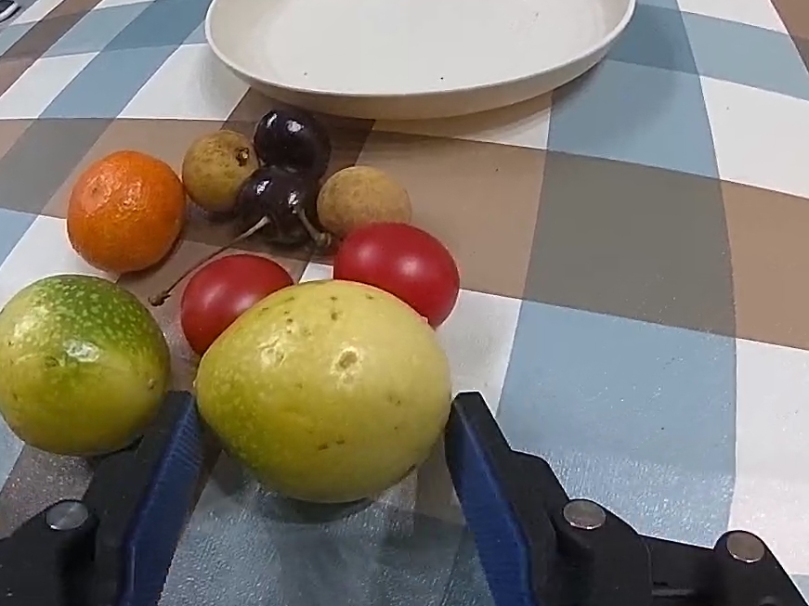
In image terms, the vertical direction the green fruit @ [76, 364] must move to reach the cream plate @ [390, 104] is up.
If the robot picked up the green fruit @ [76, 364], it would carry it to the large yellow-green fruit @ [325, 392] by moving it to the right in the frame.
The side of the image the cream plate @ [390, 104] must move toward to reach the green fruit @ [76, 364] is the left.
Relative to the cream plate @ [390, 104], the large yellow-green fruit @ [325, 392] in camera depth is closer.
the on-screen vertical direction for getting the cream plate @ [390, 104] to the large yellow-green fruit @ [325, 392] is down
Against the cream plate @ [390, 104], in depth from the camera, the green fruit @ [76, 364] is closer.
